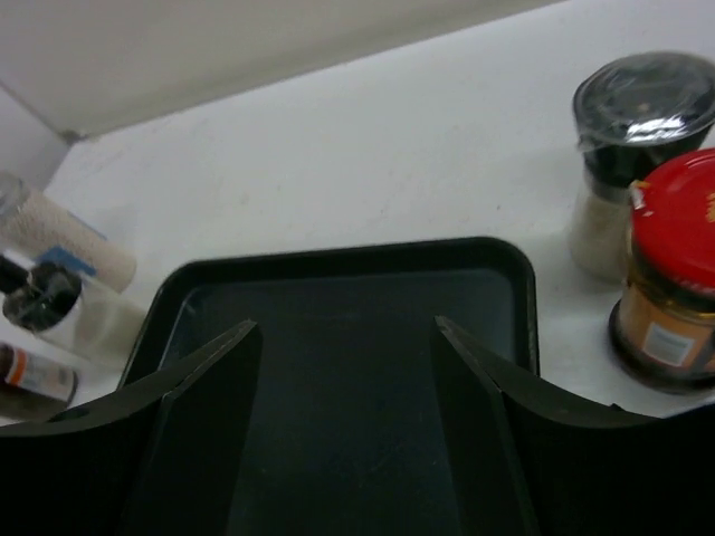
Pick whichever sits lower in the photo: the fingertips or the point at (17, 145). the fingertips
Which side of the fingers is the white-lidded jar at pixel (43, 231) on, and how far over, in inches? 11.4 in to the left
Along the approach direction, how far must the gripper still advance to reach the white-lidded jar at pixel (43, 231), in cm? 21.1 cm
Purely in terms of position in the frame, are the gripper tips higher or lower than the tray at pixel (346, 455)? higher
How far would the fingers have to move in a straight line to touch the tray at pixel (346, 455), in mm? 185 mm
